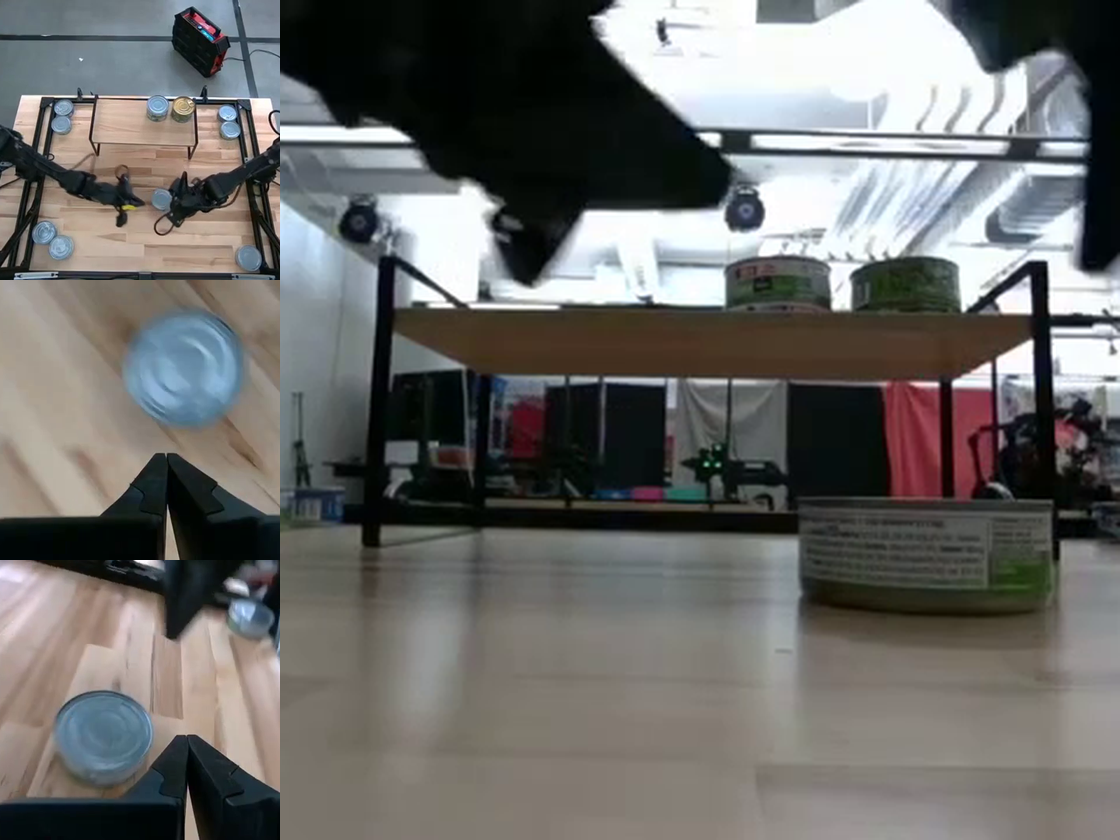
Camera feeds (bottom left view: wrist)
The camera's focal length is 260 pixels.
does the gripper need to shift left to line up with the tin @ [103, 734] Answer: Yes.
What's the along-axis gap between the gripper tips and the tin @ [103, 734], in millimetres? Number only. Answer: 101
